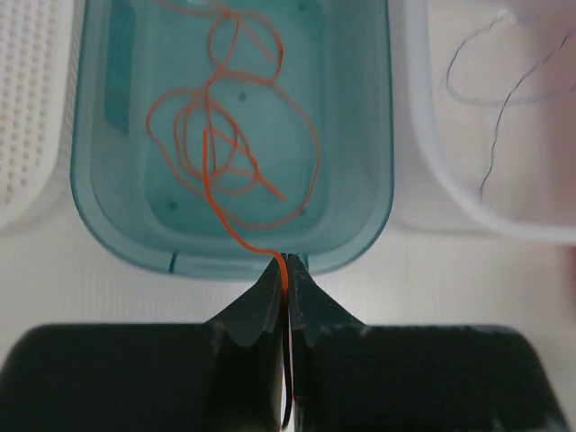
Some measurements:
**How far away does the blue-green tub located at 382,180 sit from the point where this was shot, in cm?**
It's roughly 29.8cm from the lens.

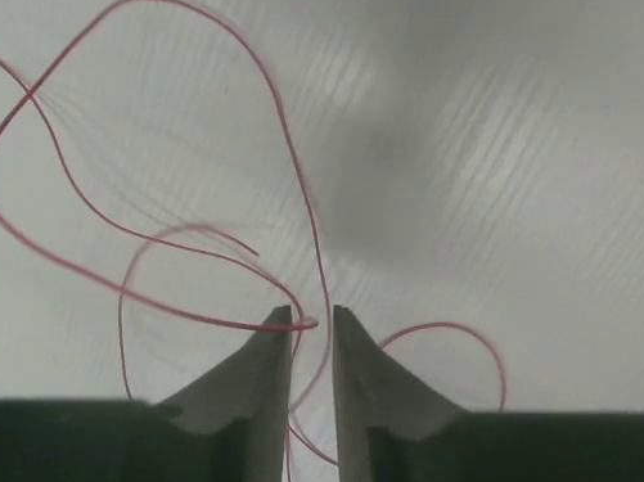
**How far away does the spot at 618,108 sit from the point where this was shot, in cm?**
It's roughly 16.4cm from the lens.

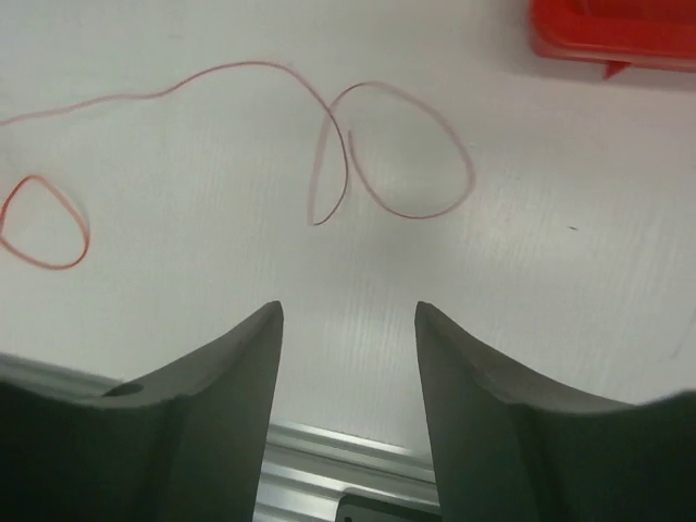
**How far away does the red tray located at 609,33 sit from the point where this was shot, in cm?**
It's roughly 18.9cm from the lens.

